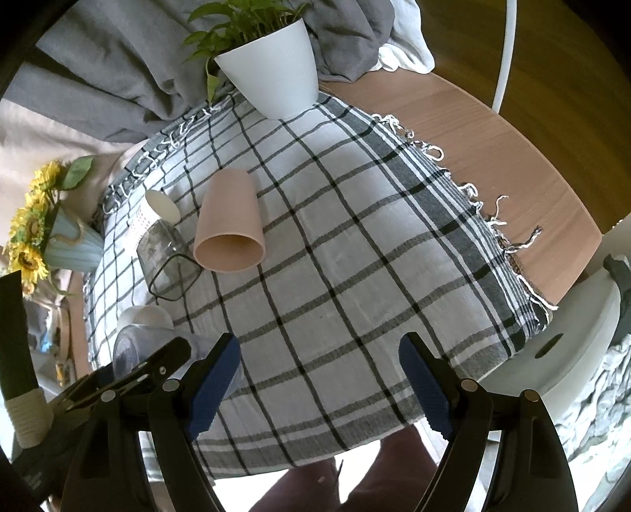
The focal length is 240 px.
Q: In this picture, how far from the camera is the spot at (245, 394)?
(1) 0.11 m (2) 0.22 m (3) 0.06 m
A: 2
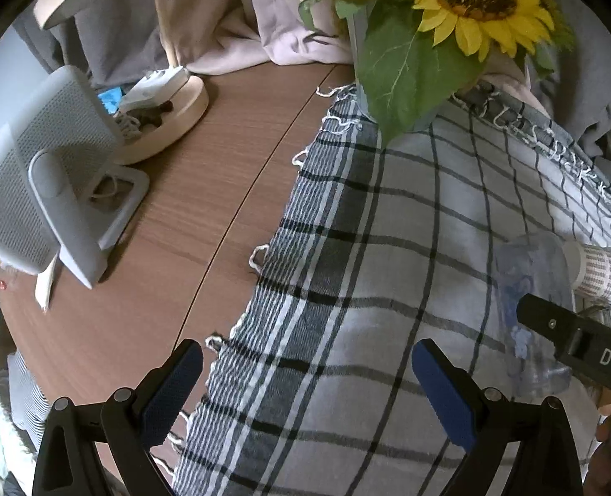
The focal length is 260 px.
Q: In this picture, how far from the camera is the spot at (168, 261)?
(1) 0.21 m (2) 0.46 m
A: 1
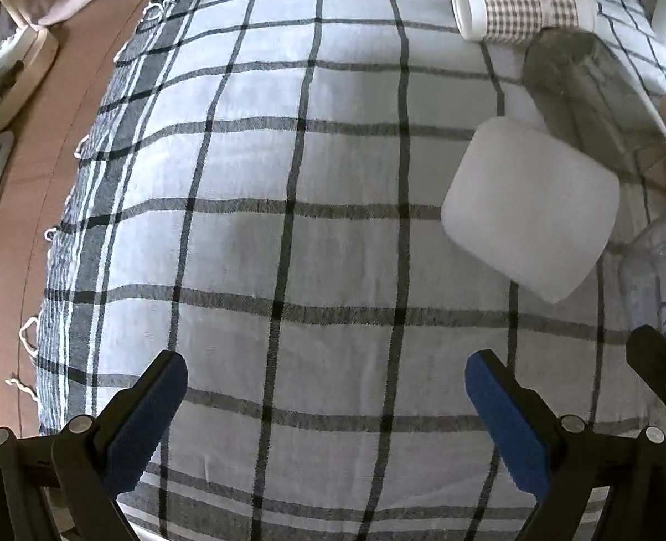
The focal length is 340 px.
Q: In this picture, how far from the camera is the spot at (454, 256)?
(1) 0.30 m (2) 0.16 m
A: 2
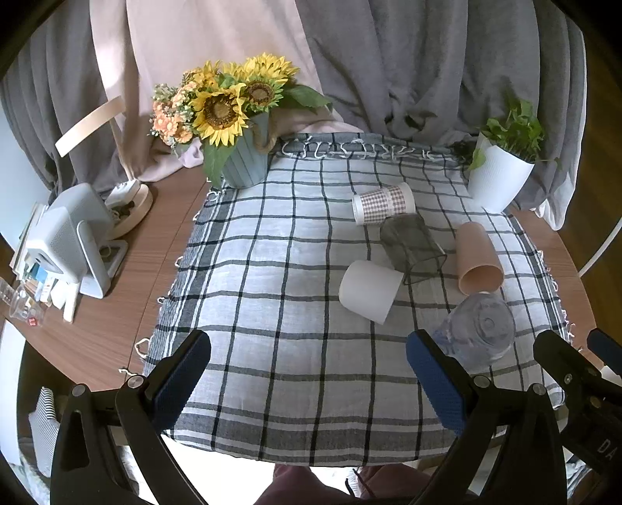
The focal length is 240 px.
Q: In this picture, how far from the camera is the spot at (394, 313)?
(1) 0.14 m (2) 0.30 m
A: 2
